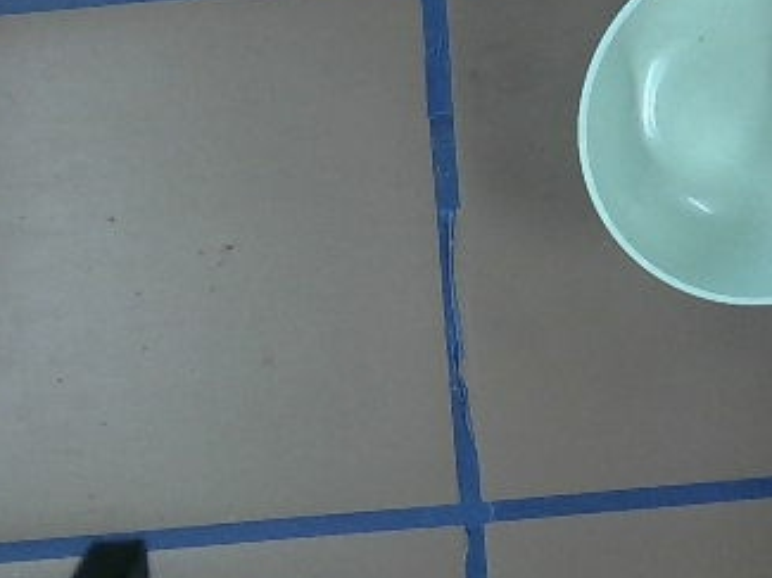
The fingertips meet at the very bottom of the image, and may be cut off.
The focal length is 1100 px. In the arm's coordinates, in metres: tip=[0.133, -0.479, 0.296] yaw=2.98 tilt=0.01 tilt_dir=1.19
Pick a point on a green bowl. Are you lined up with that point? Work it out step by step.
Green bowl: at (763, 122)
Where the gripper would land: (429, 207)
Error right in the image ~ 0.137 m
Error up in the image ~ 0.032 m
Image right, in the arm's axes = (cos(yaw), sin(yaw)) = (cos(2.98), sin(2.98)) = (-0.987, 0.161)
Image up, in the arm's axes = (-sin(yaw), cos(yaw)) = (-0.161, -0.987)
Move = error right * image right + error up * image up = 0.137 * (-0.987, 0.161) + 0.032 * (-0.161, -0.987) = (-0.140, -0.010) m
Target = tip + move = (0.133, -0.479) + (-0.140, -0.010) = (-0.007, -0.489) m
Length of the move = sqrt((-0.140)**2 + (-0.010)**2) = 0.140 m
Lined up (within 0.02 m)? 0.140 >= 0.02, so no
